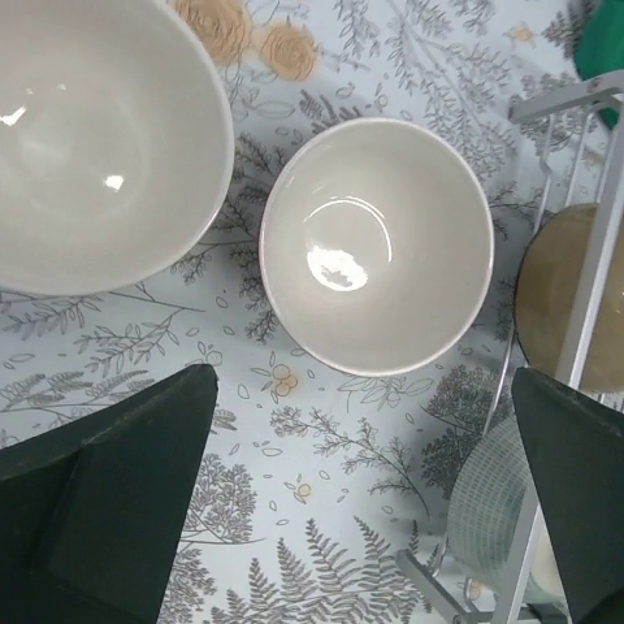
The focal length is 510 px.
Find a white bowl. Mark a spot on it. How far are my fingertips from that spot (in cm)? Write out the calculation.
Where the fingertips would meet: at (363, 378), depth ≈ 14.9 cm
White bowl: at (376, 233), depth ≈ 29.1 cm
Forward = object depth - fingertip depth = 29.1 - 14.9 = 14.2 cm
Right of the fingertips ≈ 0.6 cm
Down from the fingertips ≈ -6.6 cm
Total distance = √(forward² + right² + down²) = √(14.2² + 0.6² + (-6.6)²) = 15.7 cm
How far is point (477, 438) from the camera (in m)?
0.341
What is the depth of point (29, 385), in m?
0.231
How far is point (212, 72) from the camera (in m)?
0.190
